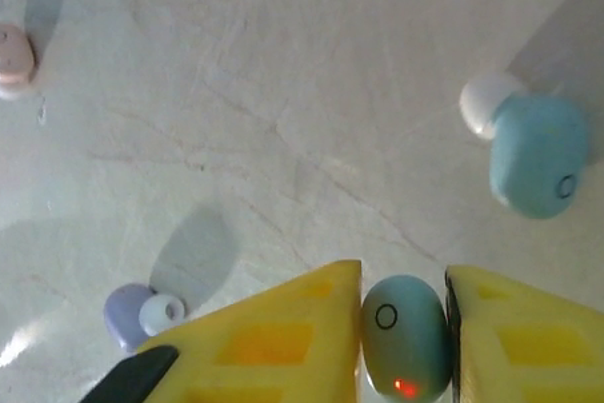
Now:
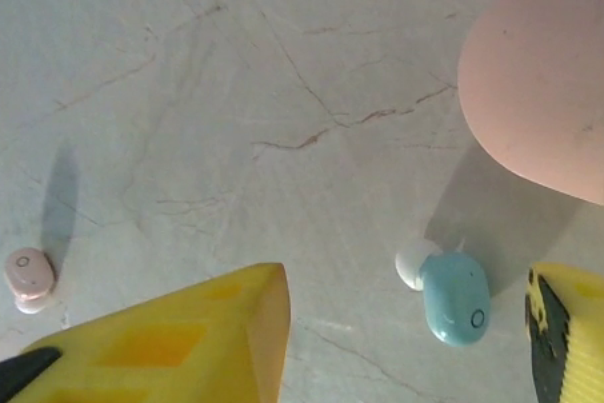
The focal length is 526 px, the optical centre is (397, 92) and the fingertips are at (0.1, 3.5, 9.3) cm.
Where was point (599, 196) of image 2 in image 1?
out of view
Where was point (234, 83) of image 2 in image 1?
out of view
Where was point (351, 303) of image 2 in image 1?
[380, 146]
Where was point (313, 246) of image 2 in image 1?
[347, 67]
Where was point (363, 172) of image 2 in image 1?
out of view
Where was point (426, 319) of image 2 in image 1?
[489, 179]
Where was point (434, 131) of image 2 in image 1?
out of view
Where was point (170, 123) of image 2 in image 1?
out of view
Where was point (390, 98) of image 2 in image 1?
out of view
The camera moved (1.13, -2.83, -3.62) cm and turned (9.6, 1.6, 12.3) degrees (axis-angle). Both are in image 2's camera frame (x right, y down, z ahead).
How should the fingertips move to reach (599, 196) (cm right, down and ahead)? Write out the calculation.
Match in image 1: out of view, so can't triangulate
Depth ≈ 9.3 cm
Right of the camera = (x − centre x) × depth ÷ focal length = (599 − 397) × 9.3 ÷ 526 = 3.6 cm
Down from the camera = (y − centre y) × depth ÷ focal length = (196 − 92) × 9.3 ÷ 526 = 1.8 cm
Offset = (right, down, depth) − fingertips = (3.6, 1.8, 9.3) − (0.1, 3.5, 9.3) = (3.5, -1.7, 0.0) cm
If I closed now, would that point be between the fingertips? maybe
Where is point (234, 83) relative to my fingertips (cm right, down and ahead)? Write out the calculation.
Match in image 1: out of view, so can't triangulate
Depth ≈ 16.6 cm
Right of the camera = (x − centre x) × depth ÷ focal length = (234 − 397) × 16.6 ÷ 526 = -5.1 cm
Down from the camera = (y − centre y) × depth ÷ focal length = (83 − 92) × 16.6 ÷ 526 = -0.3 cm
Offset = (right, down, depth) − fingertips = (-5.1, -0.3, 16.6) − (0.1, 3.5, 9.3) = (-5.2, -3.8, 7.3) cm
If I closed now, would that point be between the fingertips? no
